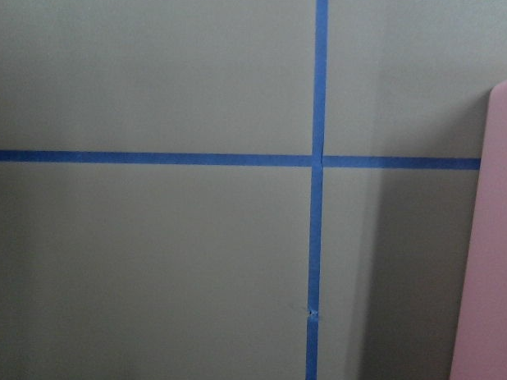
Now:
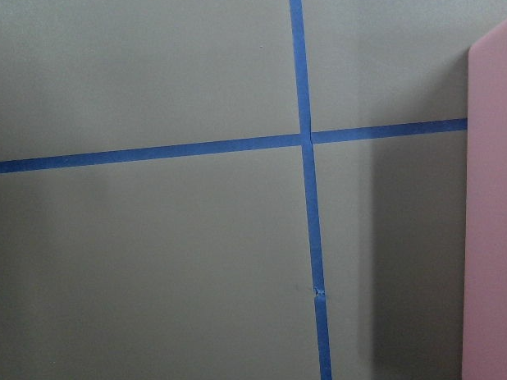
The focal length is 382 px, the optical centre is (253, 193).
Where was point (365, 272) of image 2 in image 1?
[360, 299]
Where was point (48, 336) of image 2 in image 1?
[46, 323]
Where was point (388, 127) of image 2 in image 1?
[400, 159]
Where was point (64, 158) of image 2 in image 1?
[78, 154]
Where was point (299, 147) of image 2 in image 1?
[309, 168]
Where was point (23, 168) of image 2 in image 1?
[38, 159]
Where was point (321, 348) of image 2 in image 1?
[308, 367]
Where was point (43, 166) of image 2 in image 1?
[58, 159]
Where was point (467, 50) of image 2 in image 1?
[489, 90]
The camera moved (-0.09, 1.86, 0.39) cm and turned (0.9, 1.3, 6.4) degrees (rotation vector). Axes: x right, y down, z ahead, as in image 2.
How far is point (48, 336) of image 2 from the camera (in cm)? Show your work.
In image 1: (46, 323)
Lens distortion: small
Corrected for the turn = (46, 323) rotated by (-0.9, -1.3, -6.4) degrees = (50, 355)
Parallax in y = 355 - 336 = 19 px
Pixels from centre = 355 - 193 = 162 px
Depth = (focal length · move down - pixels from centre · move ahead) / parallax = (382 · 1.86 - 162 · 0.39) / 19 = (710.52 - 63.18) / 19 = 647.34 / 19 = 34.1 cm
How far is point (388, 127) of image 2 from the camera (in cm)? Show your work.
In image 1: (400, 159)
Lens distortion: small
Corrected for the turn = (400, 159) rotated by (-0.9, -1.3, -6.4) degrees = (386, 150)
Parallax in y = 150 - 127 = 23 px
Pixels from centre = 150 - 193 = -43 px
Depth = (focal length · move down - pixels from centre · move ahead) / parallax = (382 · 1.86 - (-43) · 0.39) / 23 = (710.52 - (-16.77)) / 23 = 727.29 / 23 = 31.6 cm
